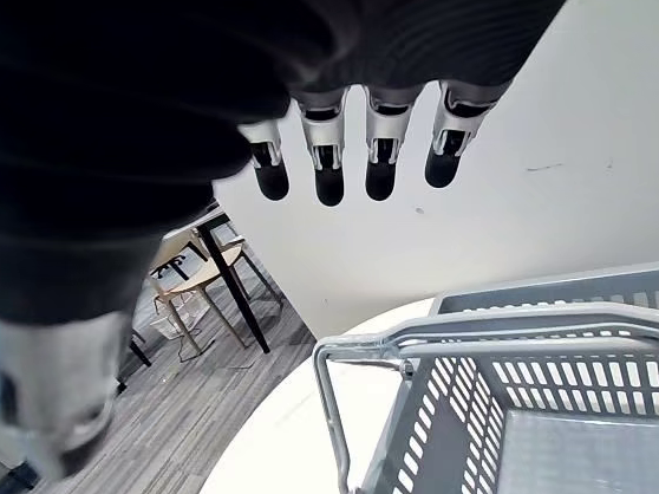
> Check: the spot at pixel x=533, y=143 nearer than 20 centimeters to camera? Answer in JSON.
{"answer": false}
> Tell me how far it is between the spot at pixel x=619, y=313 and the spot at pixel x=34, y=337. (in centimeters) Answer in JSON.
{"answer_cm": 22.0}
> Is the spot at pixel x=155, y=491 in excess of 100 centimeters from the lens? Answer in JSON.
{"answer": true}
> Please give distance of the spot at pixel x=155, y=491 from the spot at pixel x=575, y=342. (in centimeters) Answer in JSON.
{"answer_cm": 215.0}
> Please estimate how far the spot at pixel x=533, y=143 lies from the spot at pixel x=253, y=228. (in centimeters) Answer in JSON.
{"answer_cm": 60.9}
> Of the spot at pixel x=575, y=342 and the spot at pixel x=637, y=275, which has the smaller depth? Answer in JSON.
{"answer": "spot at pixel x=575, y=342"}
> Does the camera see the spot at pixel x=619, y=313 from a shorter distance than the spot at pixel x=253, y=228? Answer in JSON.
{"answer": true}
